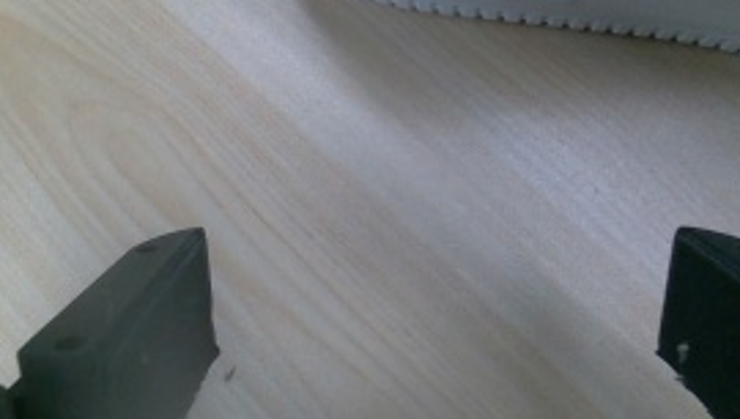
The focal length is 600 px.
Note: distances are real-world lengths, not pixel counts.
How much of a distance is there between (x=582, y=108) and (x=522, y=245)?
1.43 inches

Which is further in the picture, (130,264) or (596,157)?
(596,157)

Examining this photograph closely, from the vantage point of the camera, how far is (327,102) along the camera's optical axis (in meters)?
0.150

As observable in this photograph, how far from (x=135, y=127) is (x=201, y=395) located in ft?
0.231

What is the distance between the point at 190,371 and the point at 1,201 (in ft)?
0.325

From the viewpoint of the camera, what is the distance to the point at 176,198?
15.1 centimetres

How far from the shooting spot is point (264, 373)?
143mm

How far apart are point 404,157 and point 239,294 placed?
52 mm

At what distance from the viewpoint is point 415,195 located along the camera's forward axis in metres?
0.144

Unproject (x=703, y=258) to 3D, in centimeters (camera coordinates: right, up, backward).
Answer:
(4.9, -0.7, -8.5)

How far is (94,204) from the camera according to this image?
154 mm

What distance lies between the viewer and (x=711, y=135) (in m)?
0.138

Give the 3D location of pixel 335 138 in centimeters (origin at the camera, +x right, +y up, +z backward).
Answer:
(-0.8, 1.8, -14.9)

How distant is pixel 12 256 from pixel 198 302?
8.8 centimetres

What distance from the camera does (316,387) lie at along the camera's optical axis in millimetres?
141

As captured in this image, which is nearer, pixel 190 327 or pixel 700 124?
pixel 190 327

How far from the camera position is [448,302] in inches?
5.52

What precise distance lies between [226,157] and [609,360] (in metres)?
0.104

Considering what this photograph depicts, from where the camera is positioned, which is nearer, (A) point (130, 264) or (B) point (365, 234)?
(A) point (130, 264)

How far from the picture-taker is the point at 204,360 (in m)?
0.098

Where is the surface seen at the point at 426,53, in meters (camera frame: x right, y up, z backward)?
(0.014, 0.039, -0.149)
